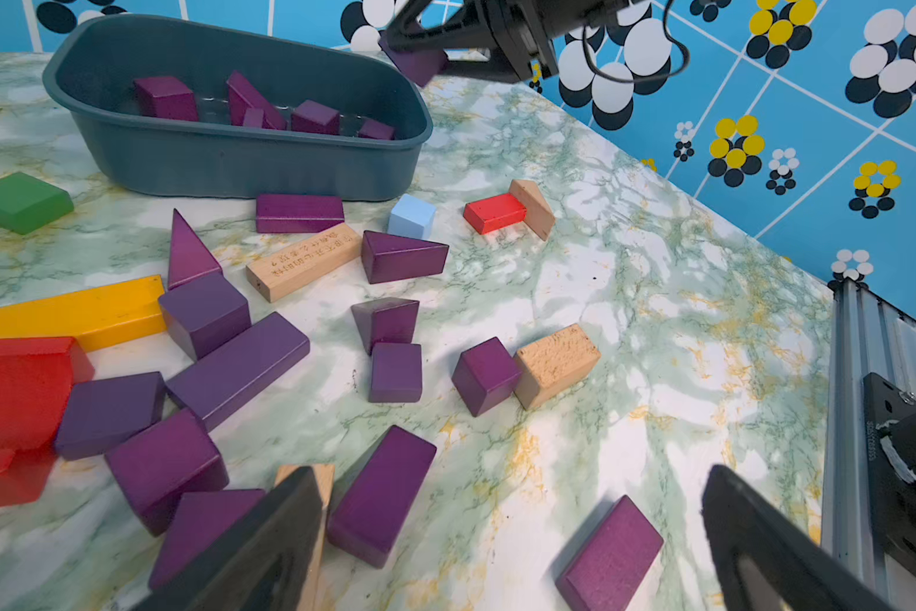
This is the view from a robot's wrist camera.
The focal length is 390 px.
1. I'd like to know the width of the long purple brick located at (382,493). Report lengths in mm. A rough figure will do.
About 29 mm across.
2. depth of the flat purple brick located at (610,559)
Report lengths in mm. A rough figure will do.
203 mm, roughly.
